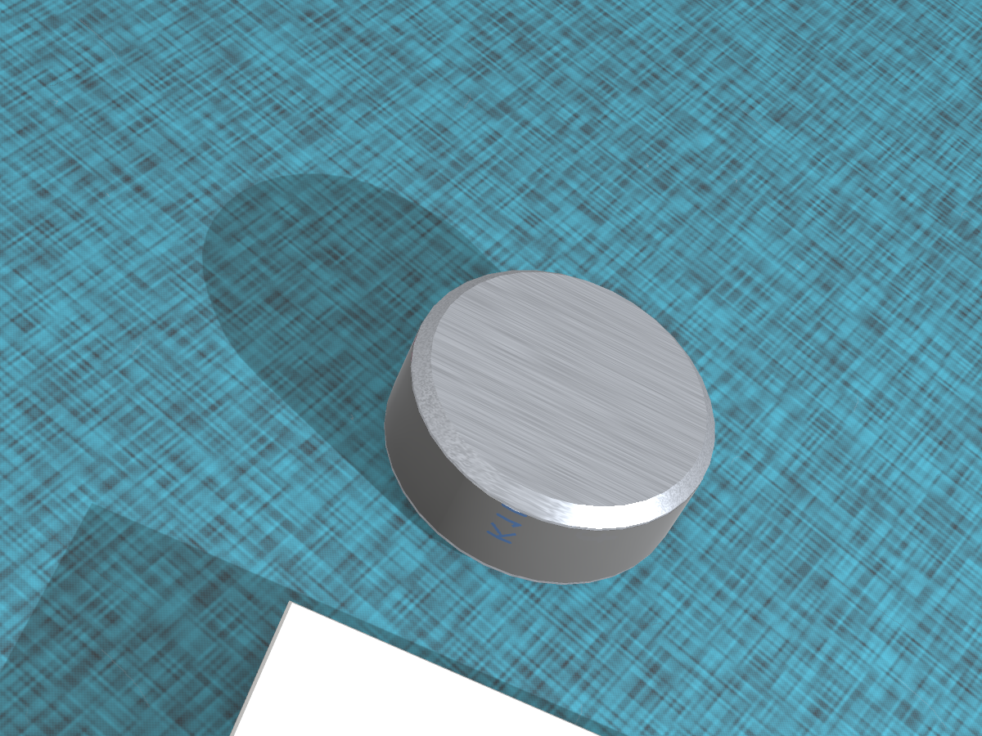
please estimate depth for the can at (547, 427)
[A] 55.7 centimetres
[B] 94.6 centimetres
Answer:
A
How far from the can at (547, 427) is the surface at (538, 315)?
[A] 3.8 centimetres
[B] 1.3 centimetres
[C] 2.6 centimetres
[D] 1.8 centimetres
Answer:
A
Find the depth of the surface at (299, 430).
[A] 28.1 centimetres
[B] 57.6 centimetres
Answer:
B
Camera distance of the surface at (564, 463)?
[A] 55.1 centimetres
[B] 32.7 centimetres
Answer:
A
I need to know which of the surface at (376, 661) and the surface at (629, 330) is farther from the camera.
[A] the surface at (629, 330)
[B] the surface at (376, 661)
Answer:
A
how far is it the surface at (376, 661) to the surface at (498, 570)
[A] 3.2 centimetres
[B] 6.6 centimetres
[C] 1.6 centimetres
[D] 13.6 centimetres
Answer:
B
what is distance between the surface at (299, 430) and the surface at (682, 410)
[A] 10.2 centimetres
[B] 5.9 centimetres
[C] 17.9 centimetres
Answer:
A
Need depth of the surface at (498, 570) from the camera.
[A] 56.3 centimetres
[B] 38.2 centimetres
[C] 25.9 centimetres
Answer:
A
